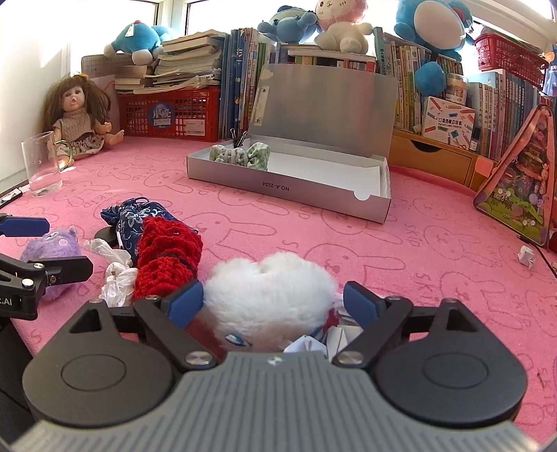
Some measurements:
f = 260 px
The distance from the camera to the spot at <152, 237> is 17 cm.
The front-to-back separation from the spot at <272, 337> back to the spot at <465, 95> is 29 cm.
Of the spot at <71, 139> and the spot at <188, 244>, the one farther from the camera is the spot at <71, 139>.
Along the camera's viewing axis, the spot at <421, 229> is 30 cm out.
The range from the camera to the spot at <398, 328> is 7 cm.
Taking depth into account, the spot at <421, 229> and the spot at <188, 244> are 28 cm apart.
